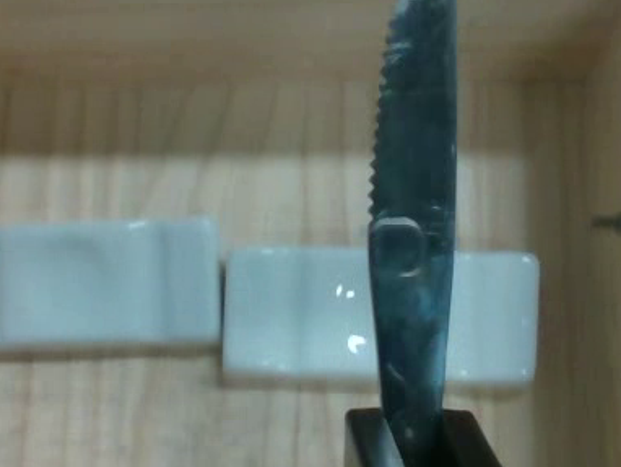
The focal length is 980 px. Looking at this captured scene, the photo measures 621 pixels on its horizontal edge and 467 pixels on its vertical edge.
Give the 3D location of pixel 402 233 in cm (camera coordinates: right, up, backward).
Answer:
(1.6, 0.0, -17.5)

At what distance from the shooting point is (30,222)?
37.3 centimetres

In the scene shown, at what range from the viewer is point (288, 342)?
0.34 m

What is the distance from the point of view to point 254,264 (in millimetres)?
344

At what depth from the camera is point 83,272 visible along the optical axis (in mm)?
346

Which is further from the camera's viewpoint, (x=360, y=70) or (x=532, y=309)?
(x=360, y=70)

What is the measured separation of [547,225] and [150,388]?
0.517 ft

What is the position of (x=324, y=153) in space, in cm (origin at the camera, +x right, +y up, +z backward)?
(0.5, 3.0, -37.9)

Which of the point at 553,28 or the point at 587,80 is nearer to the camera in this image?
the point at 553,28

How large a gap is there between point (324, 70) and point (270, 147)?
0.115 feet

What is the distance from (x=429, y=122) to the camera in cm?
17.4

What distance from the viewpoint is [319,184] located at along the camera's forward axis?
1.233 ft

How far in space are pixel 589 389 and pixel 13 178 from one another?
22.8 centimetres

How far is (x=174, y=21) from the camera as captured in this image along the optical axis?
34.3cm

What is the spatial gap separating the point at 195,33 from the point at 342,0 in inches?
2.14

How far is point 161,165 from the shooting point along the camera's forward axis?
1.243ft

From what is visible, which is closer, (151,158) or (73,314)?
(73,314)

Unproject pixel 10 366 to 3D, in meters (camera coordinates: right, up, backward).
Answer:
(-0.111, -0.049, -0.357)

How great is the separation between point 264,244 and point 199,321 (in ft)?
0.14

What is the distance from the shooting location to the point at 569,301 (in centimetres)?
36.1

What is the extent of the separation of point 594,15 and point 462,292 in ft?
0.33
